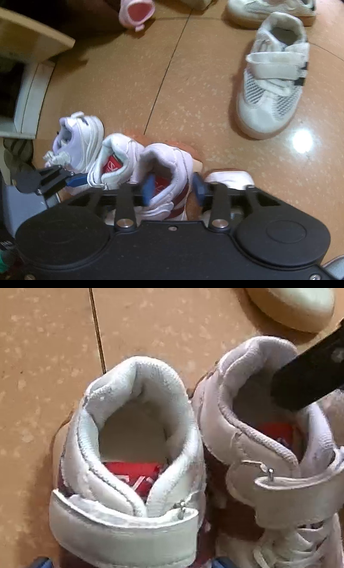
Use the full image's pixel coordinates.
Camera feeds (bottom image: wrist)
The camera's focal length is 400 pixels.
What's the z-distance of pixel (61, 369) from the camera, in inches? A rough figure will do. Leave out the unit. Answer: 9
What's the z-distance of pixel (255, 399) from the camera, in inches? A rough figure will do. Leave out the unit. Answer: 7
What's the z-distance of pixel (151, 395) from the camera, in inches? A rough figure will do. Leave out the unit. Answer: 6
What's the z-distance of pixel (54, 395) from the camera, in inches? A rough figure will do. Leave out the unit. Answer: 9
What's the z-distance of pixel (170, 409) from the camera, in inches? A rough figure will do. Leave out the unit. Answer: 6
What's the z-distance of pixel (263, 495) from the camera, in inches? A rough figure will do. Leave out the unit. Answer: 6
